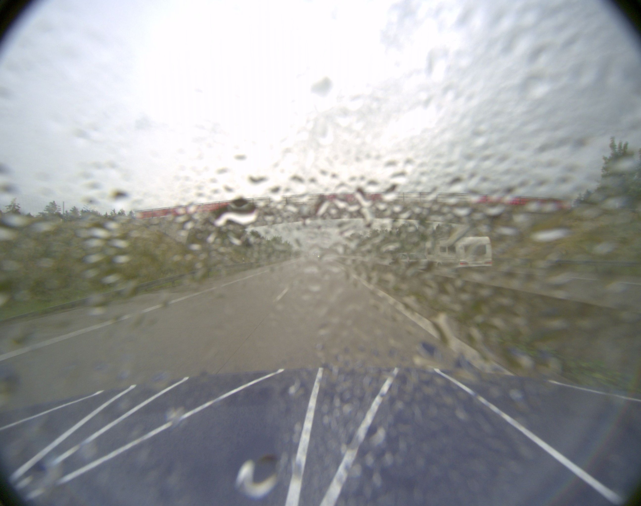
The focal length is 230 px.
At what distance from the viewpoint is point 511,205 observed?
87.5 ft

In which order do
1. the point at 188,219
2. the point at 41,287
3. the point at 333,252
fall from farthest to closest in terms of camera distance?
1. the point at 188,219
2. the point at 41,287
3. the point at 333,252

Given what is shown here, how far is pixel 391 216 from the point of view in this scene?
28.7 meters

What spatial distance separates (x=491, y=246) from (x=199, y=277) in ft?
66.2

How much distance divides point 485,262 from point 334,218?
746 inches

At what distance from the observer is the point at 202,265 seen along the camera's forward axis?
22.5m

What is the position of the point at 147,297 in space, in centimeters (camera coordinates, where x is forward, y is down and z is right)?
(959, 180, -744)

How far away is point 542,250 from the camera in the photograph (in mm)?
21426

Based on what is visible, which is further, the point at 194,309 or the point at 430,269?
the point at 430,269

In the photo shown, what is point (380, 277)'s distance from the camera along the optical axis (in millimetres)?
12056

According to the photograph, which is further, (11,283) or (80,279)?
(80,279)

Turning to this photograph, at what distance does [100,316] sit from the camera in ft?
21.8

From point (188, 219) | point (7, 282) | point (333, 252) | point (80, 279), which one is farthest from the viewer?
point (188, 219)

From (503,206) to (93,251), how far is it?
38486mm

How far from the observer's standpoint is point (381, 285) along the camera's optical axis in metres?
10.4

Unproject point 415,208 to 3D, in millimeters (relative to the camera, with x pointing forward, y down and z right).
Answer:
(26628, -5612, 11027)

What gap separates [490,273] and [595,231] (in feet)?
49.0

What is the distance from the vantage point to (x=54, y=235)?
13.7m

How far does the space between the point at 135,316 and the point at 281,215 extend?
904 inches

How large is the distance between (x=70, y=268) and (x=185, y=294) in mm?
6395

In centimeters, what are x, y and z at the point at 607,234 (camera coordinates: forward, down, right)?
(1803, -170, 2290)

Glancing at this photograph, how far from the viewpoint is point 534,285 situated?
33.7 ft

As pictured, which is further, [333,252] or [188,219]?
[188,219]
